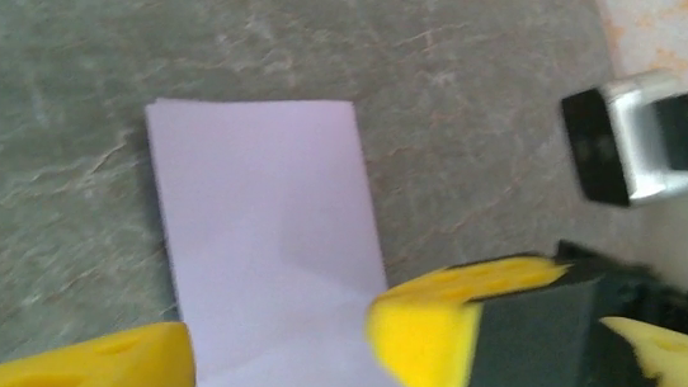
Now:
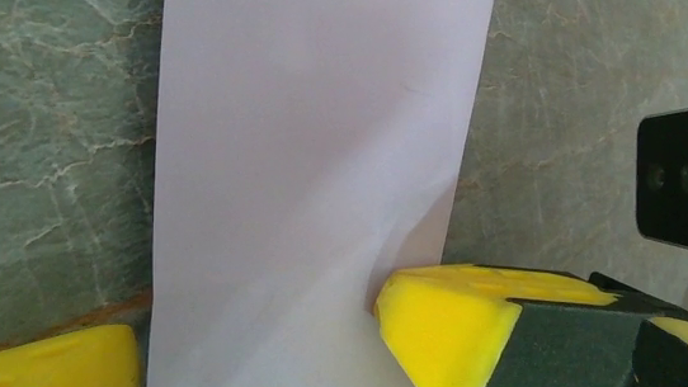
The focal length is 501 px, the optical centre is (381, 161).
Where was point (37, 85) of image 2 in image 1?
[128, 289]
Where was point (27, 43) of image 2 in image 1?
[120, 269]
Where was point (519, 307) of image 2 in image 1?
moved
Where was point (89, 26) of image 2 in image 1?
[146, 249]
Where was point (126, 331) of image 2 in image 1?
on the gripper
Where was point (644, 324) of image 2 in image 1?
on the gripper
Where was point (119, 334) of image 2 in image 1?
on the gripper
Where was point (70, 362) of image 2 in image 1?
on the gripper
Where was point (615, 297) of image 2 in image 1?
moved
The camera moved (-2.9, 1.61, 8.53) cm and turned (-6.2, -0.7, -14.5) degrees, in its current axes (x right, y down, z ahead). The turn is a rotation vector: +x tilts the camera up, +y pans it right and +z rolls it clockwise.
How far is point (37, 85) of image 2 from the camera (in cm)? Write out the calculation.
Match in image 1: (128, 289)
Lens distortion: small
Corrected for the turn = (128, 289) rotated by (6.2, 0.7, 14.5) degrees = (122, 168)
Disparity in x = 122 − 37 = 85 px
Pixels from centre = 122 − 381 = -259 px
Depth = (focal length × move right − pixels from centre × move ahead) / disparity = (501 × (-2.9) − (-259) × 8.53) / 85 = (-1452.9 − (-2209.27)) / 85 = 756.37 / 85 = 8.9 cm
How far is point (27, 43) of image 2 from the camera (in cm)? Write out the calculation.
Match in image 1: (120, 269)
Lens distortion: small
Corrected for the turn = (120, 269) rotated by (6.2, 0.7, 14.5) degrees = (119, 147)
Disparity in y = 147 − 43 = 104 px
Pixels from centre = 147 − 161 = -14 px
Depth = (focal length × move down − pixels from centre × move ahead) / disparity = (501 × 1.61 − (-14) × 8.53) / 104 = (806.61 − (-119.42)) / 104 = 926.03 / 104 = 8.9 cm
